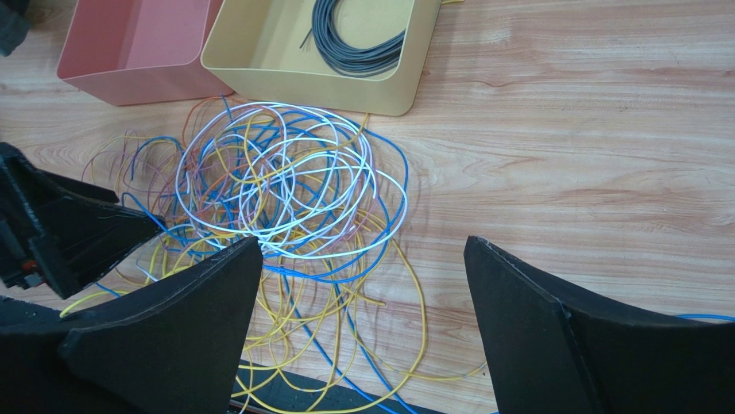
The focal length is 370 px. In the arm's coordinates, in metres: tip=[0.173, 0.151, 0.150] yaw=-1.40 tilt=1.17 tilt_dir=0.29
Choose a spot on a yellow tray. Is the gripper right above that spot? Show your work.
Yellow tray: pixel (254, 56)
Where the gripper would land: (416, 277)
Offset right in the image ≈ -0.153 m
Offset up in the image ≈ 0.223 m
Image right, in the arm's axes = (cos(yaw), sin(yaw)) = (cos(-1.40), sin(-1.40)) = (0.170, -0.985)
Image up, in the arm's axes = (-sin(yaw), cos(yaw)) = (0.985, 0.170)
Move = offset right × image right + offset up × image up = -0.153 × (0.170, -0.985) + 0.223 × (0.985, 0.170) = (0.194, 0.189) m
Goal = tip + move = (0.173, 0.151) + (0.194, 0.189) = (0.367, 0.340) m
Length of the move = √(0.194² + 0.189²) = 0.271 m
Lined up (within 0.02 m)? 0.271 ≥ 0.02, so no
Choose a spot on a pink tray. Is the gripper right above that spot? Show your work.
Pink tray: pixel (139, 78)
Where the gripper would land: (416, 277)
Offset right in the image ≈ -0.252 m
Offset up in the image ≈ 0.192 m
Image right, in the arm's axes = (cos(yaw), sin(yaw)) = (cos(-1.40), sin(-1.40)) = (0.170, -0.985)
Image up, in the arm's axes = (-sin(yaw), cos(yaw)) = (0.985, 0.170)
Move = offset right × image right + offset up × image up = -0.252 × (0.170, -0.985) + 0.192 × (0.985, 0.170) = (0.146, 0.281) m
Goal = tip + move = (0.173, 0.151) + (0.146, 0.281) = (0.319, 0.432) m
Length of the move = √(0.146² + 0.281²) = 0.317 m
Lined up (within 0.02 m)? 0.317 ≥ 0.02, so no
